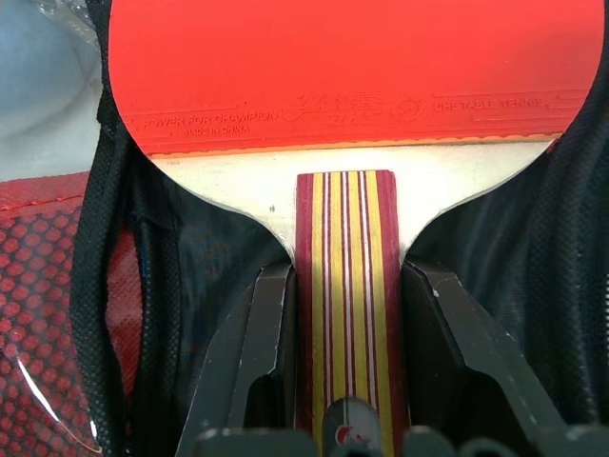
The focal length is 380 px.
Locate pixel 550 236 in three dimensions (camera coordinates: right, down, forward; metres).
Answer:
(0.067, 0.002, 0.100)

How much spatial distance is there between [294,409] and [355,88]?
7.9cm

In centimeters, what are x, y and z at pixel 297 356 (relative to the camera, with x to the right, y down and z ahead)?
(-0.1, 2.7, 8.0)

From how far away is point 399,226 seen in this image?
0.291 ft

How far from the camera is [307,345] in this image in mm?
81

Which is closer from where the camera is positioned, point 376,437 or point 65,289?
point 376,437

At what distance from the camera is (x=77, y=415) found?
95 millimetres

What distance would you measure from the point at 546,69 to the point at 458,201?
0.042 metres

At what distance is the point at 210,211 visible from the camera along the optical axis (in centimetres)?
11.6

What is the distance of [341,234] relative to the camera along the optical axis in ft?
0.283

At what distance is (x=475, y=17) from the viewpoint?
9.5 cm

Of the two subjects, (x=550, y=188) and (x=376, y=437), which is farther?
(x=550, y=188)

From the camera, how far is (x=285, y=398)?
6.5cm

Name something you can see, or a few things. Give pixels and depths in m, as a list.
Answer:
- paddle (352, 76): 0.099 m

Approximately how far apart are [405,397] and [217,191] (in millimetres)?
66

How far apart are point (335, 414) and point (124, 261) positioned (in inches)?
2.78

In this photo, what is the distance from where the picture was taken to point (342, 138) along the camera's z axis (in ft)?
0.323
